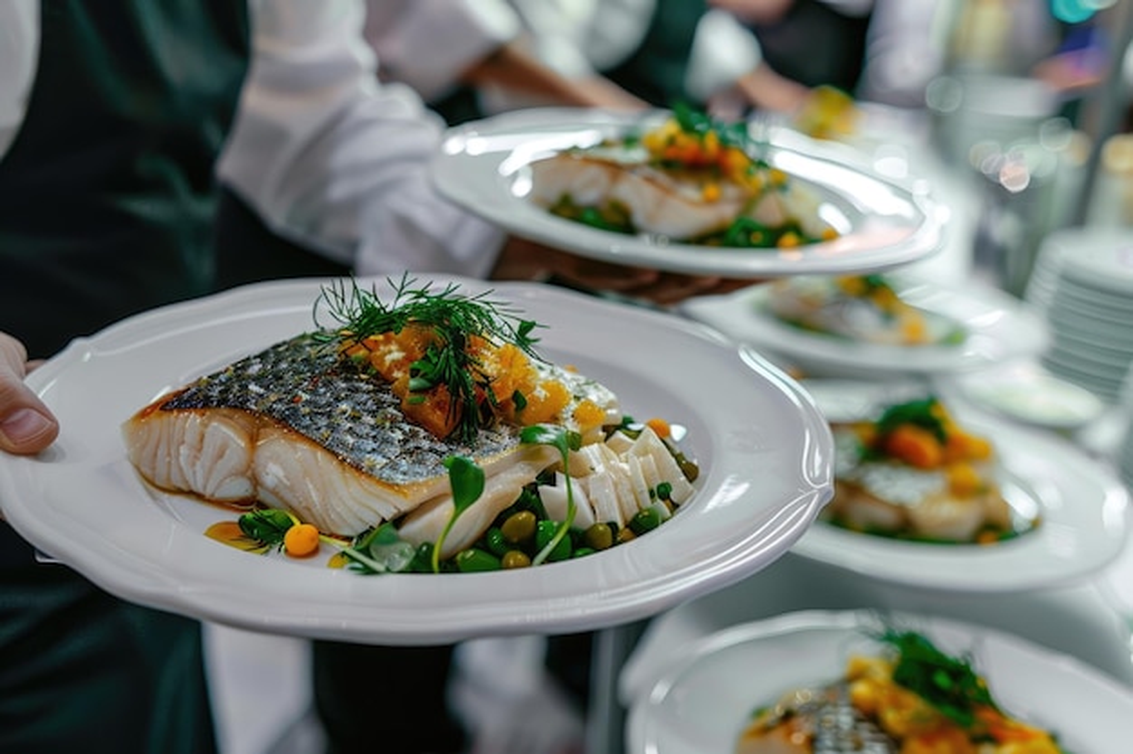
Prompt: How far away from the viewer does pixel x=187, y=588 sit?
A. 95.8 cm B. 49.1 cm
Response: B.

Prompt: How far away from the viewer does the green herb garnish seen at x=446, y=329 sit?
A. 215.1 cm B. 140.6 cm C. 60.1 cm D. 91.9 cm
Response: C.

Prompt: How far away from the viewer does the grilled fish portion seen at x=304, y=440 sit?
A. 58.6 cm B. 93.6 cm
Response: A.

Prompt: How far away from the viewer does the microgreens seen at x=563, y=449 sit?
A. 57.8 cm B. 121.6 cm
Response: A.

Prompt: How far away from the viewer does pixel x=261, y=425 sit?
A. 35.5 cm B. 99.6 cm C. 59.5 cm
Response: C.

Prompt: How far away from the viewer does pixel x=129, y=174 sit?
A. 78.8 cm B. 365.1 cm C. 169.6 cm D. 36.6 cm
Response: A.

Prompt: Taking 30 cm as the threshold, is pixel x=721, y=366 beyond it from the camera?
A. No B. Yes
Response: B.

